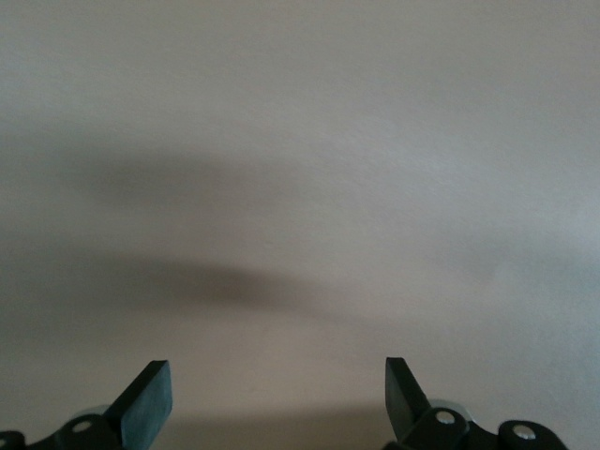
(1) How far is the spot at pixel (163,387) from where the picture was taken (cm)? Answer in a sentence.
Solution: The camera is separated from the spot at pixel (163,387) by 14.3 cm.
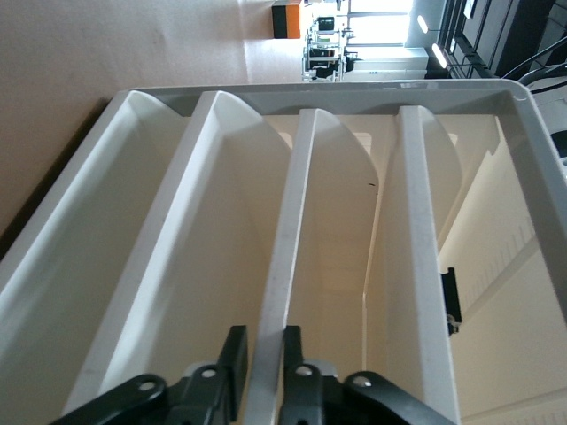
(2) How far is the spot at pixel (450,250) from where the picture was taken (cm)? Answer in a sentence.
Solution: The camera is separated from the spot at pixel (450,250) by 31.1 cm.
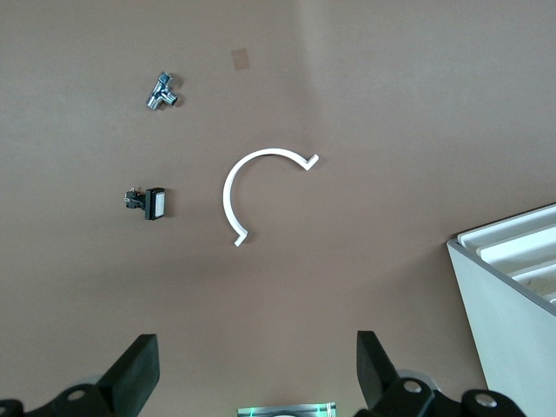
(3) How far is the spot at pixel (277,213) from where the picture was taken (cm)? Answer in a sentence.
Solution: The camera is separated from the spot at pixel (277,213) by 57.2 cm.
